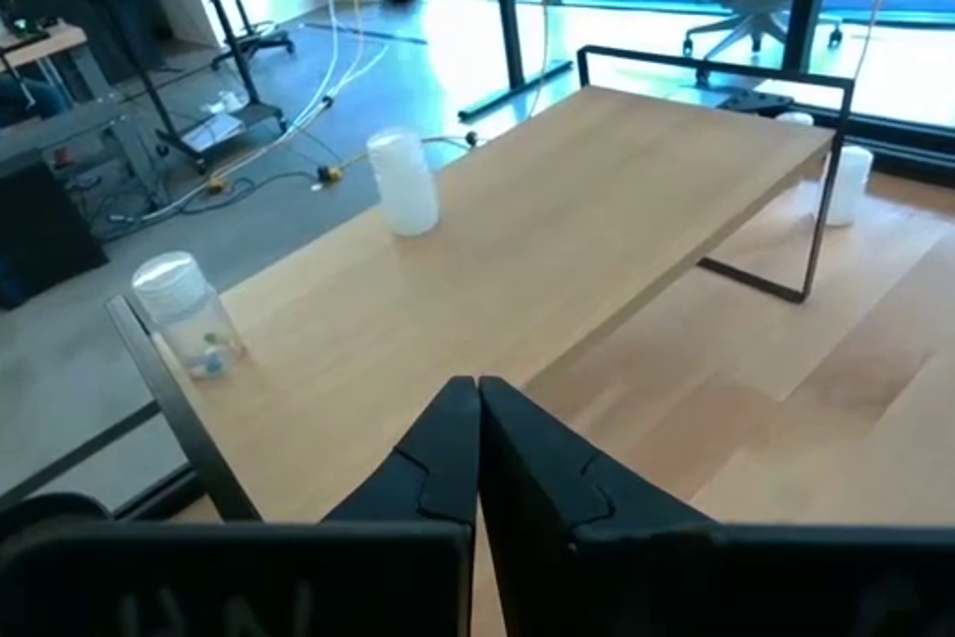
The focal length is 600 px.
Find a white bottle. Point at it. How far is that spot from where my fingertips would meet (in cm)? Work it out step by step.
Where the fingertips would meet: at (473, 414), depth ≈ 11.0 cm
White bottle: at (176, 293), depth ≈ 29.7 cm
Forward = object depth - fingertip depth = 29.7 - 11.0 = 18.7 cm
Right of the fingertips ≈ -13.0 cm
Down from the fingertips ≈ -2.7 cm
Distance = sqrt(forward^2 + right^2 + down^2) = sqrt(18.7^2 + (-13.0)^2 + (-2.7)^2) = 22.9 cm
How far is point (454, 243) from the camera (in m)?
0.37
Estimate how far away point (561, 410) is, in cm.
44.0
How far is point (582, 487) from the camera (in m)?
0.07
